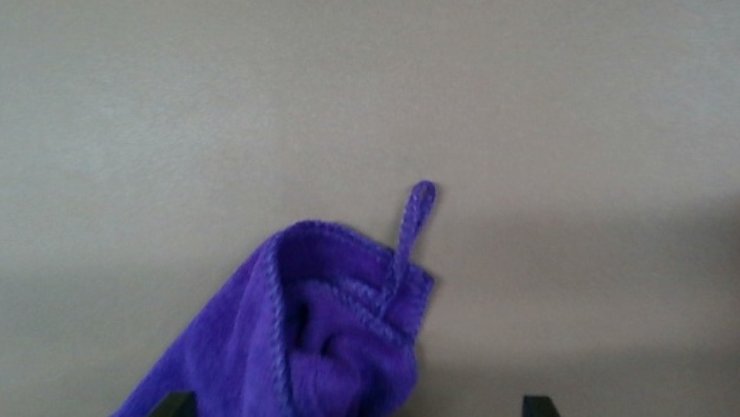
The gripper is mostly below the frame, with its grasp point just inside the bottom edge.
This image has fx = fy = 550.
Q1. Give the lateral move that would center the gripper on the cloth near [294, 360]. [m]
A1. Should be 0.024 m left.

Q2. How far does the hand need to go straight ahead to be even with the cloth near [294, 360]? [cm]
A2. Estimated 1.8 cm.

